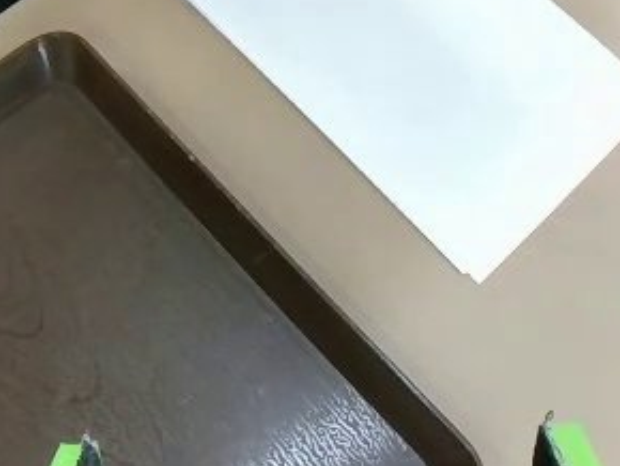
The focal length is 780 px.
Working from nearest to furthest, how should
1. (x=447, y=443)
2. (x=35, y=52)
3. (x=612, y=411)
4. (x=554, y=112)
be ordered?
(x=447, y=443), (x=612, y=411), (x=35, y=52), (x=554, y=112)

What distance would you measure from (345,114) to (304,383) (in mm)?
178

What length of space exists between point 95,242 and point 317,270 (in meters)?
0.132

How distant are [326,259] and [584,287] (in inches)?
6.46

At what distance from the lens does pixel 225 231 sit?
0.446m

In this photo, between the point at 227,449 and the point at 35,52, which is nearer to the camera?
the point at 227,449

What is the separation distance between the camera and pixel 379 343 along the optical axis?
440 mm

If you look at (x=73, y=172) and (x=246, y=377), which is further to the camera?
(x=73, y=172)

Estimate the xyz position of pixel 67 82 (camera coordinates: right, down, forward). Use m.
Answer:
(-0.159, -0.098, 0.482)

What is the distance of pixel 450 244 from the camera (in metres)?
0.467

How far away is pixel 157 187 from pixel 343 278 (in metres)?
0.125

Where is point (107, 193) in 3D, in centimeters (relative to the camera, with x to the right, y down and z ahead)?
(-12.2, -2.4, 45.7)

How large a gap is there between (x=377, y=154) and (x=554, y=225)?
123 mm

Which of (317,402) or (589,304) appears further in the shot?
(589,304)

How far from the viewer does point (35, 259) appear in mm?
437

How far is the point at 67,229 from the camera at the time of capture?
1.463 feet

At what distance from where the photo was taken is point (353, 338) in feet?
1.368

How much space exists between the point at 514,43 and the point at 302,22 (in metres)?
0.152

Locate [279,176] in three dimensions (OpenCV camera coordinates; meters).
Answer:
(-0.019, -0.035, 0.476)

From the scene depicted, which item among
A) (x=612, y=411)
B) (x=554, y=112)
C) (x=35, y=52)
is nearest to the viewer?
(x=612, y=411)

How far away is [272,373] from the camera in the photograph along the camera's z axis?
0.424 meters

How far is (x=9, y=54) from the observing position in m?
0.466

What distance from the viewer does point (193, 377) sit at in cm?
42.0
